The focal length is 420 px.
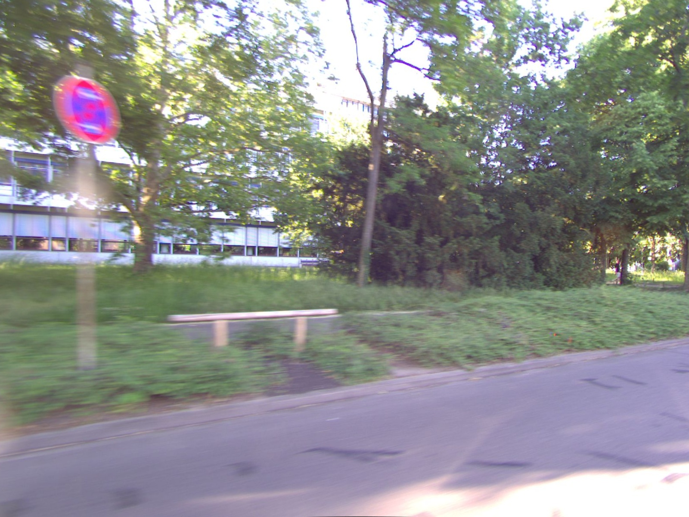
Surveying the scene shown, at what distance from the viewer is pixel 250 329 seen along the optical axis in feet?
22.6

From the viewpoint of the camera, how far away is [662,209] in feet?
52.8

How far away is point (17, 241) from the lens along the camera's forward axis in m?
38.2

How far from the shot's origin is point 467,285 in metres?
14.8

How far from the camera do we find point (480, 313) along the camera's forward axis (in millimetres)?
7852

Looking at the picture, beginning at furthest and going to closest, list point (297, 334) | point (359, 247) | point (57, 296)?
1. point (359, 247)
2. point (57, 296)
3. point (297, 334)

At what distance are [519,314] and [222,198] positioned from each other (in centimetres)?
2317

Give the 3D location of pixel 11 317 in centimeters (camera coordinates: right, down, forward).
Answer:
(-646, 110, 854)

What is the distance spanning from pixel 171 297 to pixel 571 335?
870cm

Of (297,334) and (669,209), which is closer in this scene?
(297,334)

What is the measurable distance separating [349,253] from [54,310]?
8873 mm

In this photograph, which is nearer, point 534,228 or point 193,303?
point 193,303

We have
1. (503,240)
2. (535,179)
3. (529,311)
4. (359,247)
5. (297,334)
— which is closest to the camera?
(297,334)

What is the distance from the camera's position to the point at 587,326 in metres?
7.82

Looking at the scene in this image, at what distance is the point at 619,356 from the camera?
6934 mm

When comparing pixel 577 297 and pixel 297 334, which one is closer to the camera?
pixel 297 334

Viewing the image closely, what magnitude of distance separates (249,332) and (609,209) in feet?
53.2

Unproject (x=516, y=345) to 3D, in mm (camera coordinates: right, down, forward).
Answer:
(2761, 1336, 6680)

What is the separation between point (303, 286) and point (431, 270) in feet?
14.9

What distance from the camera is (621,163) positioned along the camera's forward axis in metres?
17.6

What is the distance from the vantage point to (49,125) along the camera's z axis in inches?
160

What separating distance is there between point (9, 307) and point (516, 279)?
1542 centimetres

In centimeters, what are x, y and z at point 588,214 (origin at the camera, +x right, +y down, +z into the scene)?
(1056, -182, 1790)
